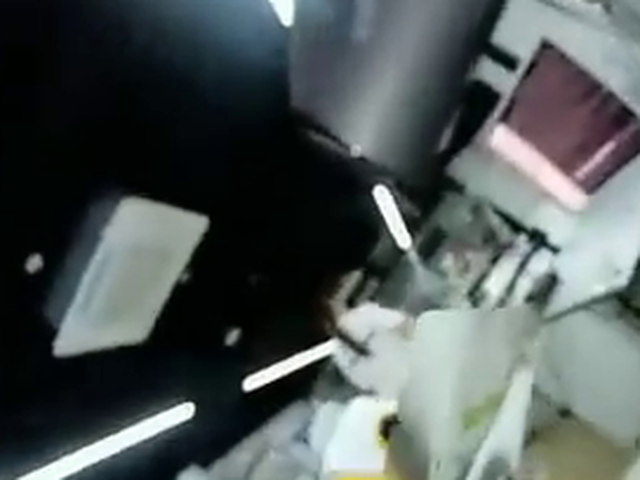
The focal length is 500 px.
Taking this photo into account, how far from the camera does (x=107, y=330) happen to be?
270.6 centimetres

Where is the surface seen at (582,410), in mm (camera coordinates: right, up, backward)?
(940, -599, -1540)

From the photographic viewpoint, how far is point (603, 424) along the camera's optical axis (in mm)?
1514

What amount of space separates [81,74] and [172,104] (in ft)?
2.160

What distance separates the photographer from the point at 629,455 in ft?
4.877

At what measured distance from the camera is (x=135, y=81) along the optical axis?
2339 millimetres

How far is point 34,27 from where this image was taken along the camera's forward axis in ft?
5.582

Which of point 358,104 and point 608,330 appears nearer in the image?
point 358,104

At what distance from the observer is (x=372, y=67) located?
0.811 metres

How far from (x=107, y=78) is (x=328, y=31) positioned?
1.771m

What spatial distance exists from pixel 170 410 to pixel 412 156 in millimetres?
4193

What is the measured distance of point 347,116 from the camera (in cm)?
98.9

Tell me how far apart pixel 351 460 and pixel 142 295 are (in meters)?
2.789

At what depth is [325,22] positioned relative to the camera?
2.643 ft

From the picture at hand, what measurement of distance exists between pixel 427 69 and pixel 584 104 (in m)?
0.240

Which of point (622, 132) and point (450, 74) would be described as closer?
point (622, 132)

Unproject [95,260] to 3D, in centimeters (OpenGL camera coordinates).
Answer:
(-112.4, -5.6, -231.3)

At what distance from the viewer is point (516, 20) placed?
3.857 metres

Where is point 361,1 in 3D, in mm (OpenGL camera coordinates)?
(47, 371, -707)

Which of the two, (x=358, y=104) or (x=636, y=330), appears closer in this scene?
(x=358, y=104)

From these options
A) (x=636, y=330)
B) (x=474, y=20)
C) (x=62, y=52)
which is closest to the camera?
(x=474, y=20)

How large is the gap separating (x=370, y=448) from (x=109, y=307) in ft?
8.774

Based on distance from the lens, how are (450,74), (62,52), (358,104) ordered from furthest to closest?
(62,52) > (358,104) > (450,74)
